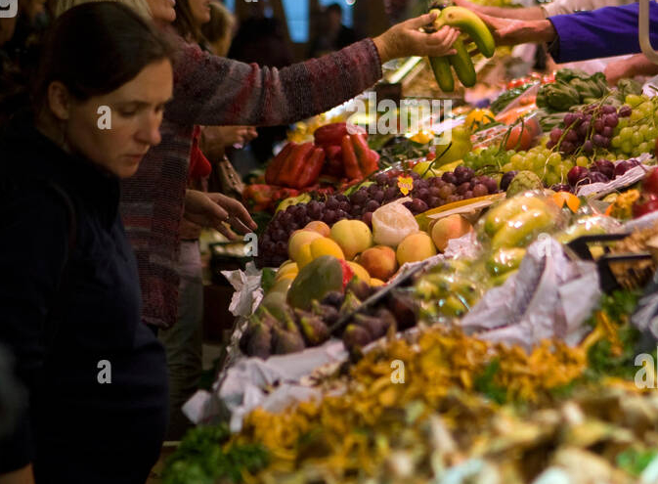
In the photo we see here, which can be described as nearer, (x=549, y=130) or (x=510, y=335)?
(x=510, y=335)

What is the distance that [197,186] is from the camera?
190 inches

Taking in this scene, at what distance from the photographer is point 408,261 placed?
369 centimetres

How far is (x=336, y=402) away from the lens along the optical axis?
224cm

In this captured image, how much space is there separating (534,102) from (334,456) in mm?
3635

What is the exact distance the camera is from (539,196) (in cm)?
338

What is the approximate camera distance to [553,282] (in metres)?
2.46

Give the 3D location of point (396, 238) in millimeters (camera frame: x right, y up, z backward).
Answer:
(199, 12, -3823)

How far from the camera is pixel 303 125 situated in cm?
757

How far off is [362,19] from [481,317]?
22.0 m

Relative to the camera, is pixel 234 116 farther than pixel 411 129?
No

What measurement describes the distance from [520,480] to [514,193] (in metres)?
2.15

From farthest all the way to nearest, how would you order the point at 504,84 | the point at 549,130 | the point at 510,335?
the point at 504,84 > the point at 549,130 > the point at 510,335

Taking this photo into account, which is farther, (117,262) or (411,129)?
(411,129)

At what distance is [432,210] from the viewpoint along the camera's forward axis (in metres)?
3.97

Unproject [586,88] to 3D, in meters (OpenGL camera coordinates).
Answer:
(0.98, 0.59, -4.91)

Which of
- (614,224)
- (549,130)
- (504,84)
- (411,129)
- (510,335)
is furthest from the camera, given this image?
(504,84)

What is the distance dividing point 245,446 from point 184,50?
1.75m

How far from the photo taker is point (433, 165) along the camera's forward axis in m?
4.91

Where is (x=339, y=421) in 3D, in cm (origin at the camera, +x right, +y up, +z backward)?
(2, -29, -213)

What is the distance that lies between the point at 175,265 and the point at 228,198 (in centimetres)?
79

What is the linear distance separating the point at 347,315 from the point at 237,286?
1206 mm

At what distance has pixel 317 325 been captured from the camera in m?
2.81
